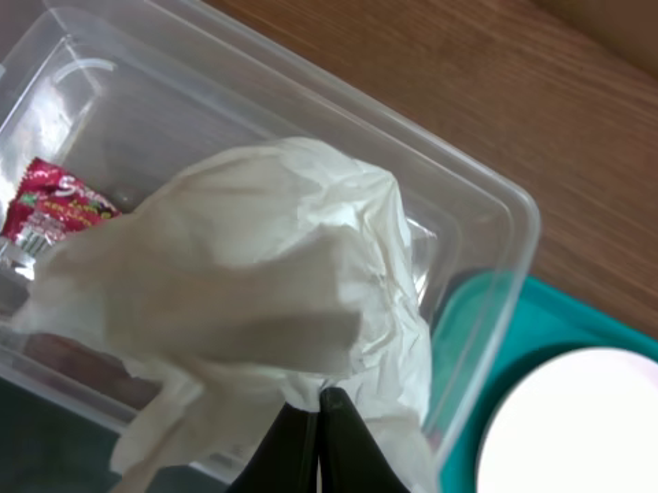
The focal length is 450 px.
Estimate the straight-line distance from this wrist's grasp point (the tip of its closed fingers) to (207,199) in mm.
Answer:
79

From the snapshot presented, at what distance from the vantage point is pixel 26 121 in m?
0.28

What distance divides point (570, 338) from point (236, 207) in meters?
0.29

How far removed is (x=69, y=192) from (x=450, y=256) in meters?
0.25

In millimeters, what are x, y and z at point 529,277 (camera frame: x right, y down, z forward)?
(144, 22, 322)

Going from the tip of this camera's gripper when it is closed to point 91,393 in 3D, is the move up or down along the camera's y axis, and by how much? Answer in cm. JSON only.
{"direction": "down", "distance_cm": 3.2}

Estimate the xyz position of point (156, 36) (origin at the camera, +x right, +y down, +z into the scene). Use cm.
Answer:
(-11.2, -13.7, 28.7)

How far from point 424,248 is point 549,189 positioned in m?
0.12

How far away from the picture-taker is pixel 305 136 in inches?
11.96

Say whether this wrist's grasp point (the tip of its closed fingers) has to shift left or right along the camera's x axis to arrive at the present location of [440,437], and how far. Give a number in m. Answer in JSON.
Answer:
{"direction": "right", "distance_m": 0.057}

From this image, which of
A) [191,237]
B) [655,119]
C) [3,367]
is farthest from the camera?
[655,119]

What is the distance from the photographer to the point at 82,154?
29.0 cm

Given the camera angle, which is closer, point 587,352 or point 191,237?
point 191,237

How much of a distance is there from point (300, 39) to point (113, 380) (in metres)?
0.27

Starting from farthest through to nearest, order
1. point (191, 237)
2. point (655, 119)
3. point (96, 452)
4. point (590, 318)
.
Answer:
point (655, 119), point (590, 318), point (96, 452), point (191, 237)

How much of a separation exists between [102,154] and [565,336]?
35.4 centimetres

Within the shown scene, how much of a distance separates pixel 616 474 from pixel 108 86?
0.44m

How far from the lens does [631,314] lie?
13.66 inches

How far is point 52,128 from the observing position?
0.943 feet

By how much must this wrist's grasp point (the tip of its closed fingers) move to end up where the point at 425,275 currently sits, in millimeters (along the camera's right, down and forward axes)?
(71, -13, 222)

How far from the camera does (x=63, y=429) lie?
0.28 metres

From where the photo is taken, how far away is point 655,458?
0.32 meters

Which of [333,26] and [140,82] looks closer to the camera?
[140,82]

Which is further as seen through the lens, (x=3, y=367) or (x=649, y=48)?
(x=649, y=48)

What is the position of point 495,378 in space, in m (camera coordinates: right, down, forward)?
(0.120, 0.096, 0.322)

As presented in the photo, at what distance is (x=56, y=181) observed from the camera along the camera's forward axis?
0.813ft

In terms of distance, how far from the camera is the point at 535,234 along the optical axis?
0.728ft
